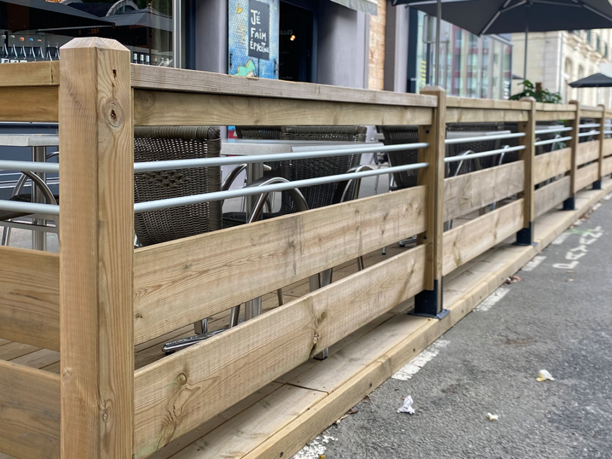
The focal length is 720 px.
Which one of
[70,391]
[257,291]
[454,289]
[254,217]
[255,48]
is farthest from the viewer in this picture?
[255,48]

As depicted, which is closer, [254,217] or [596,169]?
[254,217]

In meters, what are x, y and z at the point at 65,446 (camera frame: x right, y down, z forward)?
(-0.60, 0.54, 1.82)

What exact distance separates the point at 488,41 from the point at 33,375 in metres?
19.7

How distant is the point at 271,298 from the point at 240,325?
6.39 feet

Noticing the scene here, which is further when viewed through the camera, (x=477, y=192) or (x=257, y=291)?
(x=477, y=192)

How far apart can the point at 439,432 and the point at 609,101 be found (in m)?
53.2

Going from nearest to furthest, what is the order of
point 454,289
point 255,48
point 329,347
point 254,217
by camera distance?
point 254,217
point 329,347
point 454,289
point 255,48

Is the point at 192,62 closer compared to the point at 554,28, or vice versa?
the point at 192,62

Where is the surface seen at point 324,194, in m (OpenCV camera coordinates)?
(0.10, -0.19, 3.91)

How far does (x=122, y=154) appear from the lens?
1.79 metres

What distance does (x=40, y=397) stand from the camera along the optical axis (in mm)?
1905

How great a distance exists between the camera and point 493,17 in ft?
36.3

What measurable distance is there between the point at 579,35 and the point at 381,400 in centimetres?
3471

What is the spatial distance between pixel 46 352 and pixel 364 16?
1084 centimetres

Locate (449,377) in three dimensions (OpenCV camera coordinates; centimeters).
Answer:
(69, 71, 348)

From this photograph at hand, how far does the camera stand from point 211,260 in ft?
7.26

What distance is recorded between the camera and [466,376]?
351 centimetres

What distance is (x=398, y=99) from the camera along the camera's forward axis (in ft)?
11.3

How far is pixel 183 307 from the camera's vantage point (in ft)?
6.91

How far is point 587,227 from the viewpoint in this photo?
8.38 m

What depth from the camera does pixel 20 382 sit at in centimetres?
194

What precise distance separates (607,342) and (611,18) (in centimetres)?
764
